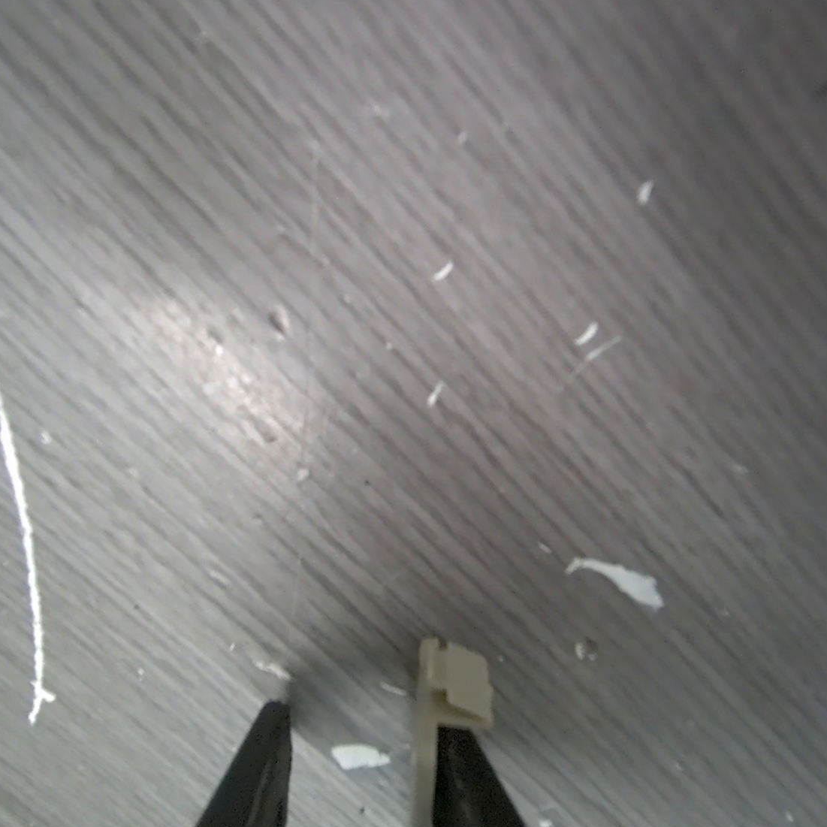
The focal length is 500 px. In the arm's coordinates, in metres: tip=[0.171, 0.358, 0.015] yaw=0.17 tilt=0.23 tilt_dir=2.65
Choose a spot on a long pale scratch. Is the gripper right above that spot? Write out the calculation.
Long pale scratch: pixel (26, 530)
Where the gripper would land: (358, 711)
Error right in the image ≈ -0.062 m
Error up in the image ≈ 0.032 m
Image right, in the arm's axes = (cos(yaw), sin(yaw)) = (cos(0.17), sin(0.17)) = (0.986, 0.169)
Image up, in the arm's axes = (-sin(yaw), cos(yaw)) = (-0.169, 0.986)
Move = error right × image right + error up × image up = -0.062 × (0.986, 0.169) + 0.032 × (-0.169, 0.986) = (-0.067, 0.021) m
New position = tip + move = (0.171, 0.358) + (-0.067, 0.021) = (0.104, 0.379) m
Length of the move = √((-0.067)² + 0.021²) = 0.070 m
Lined up (within 0.02 m)? 0.070 ≥ 0.02, so no
